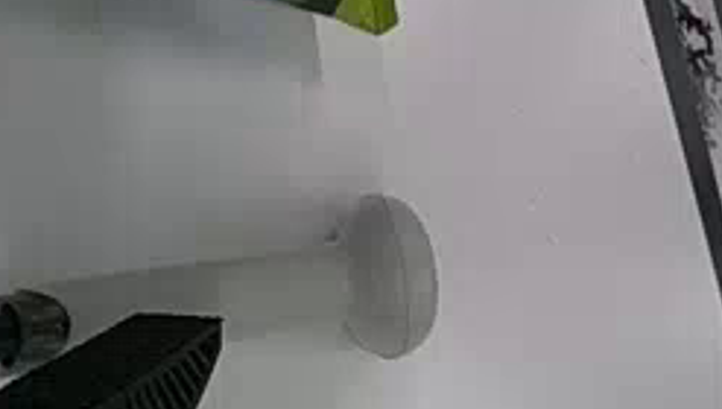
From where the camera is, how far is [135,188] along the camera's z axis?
0.878 ft

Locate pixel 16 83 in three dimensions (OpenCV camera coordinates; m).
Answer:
(-0.126, -0.046, 0.251)

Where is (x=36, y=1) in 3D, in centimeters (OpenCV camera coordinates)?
(-12.5, -8.0, 26.0)

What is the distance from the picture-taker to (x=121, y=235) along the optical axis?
26.1 cm

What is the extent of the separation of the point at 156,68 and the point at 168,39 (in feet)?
0.05

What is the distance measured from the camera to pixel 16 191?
245 millimetres

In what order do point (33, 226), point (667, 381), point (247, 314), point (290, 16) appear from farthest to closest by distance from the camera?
point (667, 381) → point (290, 16) → point (247, 314) → point (33, 226)

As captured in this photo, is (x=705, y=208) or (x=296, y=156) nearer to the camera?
(x=296, y=156)

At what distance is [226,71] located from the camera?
300 mm

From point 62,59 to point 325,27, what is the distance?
0.423 ft

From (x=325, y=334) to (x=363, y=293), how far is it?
33mm

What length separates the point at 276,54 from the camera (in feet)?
1.04

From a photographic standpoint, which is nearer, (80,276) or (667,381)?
(80,276)

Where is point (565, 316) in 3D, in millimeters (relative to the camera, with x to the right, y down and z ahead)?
(132, 73, 403)

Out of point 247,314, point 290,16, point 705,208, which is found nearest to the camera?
point 247,314

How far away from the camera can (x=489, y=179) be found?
386mm

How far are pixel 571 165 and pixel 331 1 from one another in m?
0.22

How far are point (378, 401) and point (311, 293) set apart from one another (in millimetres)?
65

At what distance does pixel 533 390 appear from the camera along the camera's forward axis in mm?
374

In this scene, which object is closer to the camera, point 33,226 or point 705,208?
point 33,226

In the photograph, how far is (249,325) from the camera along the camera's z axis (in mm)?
280

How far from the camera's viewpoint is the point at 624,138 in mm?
485

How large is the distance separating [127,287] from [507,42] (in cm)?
29.0
